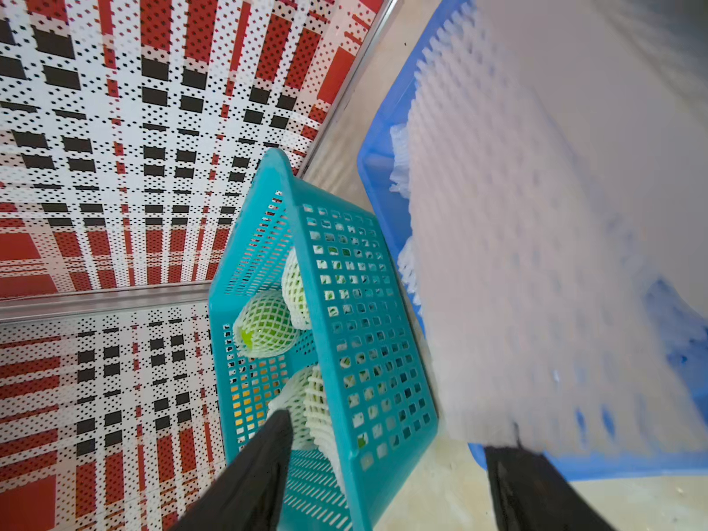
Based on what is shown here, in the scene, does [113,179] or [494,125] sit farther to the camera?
[113,179]

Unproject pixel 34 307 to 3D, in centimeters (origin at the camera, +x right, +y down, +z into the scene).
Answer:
(-53.8, 6.6, 55.9)

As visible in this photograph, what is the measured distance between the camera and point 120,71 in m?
0.31

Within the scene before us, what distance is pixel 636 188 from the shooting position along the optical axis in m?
0.06

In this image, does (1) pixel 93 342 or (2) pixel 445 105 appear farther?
(1) pixel 93 342

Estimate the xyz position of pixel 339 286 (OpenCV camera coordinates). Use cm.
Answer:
(-0.9, 1.3, 21.0)

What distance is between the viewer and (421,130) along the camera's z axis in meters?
0.13

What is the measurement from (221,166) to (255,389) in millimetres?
309

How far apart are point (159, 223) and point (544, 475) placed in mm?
578

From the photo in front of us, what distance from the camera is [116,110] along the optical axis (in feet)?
1.10

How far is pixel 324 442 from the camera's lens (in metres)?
0.22

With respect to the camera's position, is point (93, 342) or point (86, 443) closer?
point (86, 443)

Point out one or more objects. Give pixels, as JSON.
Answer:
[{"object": "blurred net", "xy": [528, 275]}]

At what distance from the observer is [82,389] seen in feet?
1.86

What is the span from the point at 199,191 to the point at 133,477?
1.540 ft

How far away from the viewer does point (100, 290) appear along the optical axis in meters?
0.61

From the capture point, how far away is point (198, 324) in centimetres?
69.8

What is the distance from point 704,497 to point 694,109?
162 millimetres
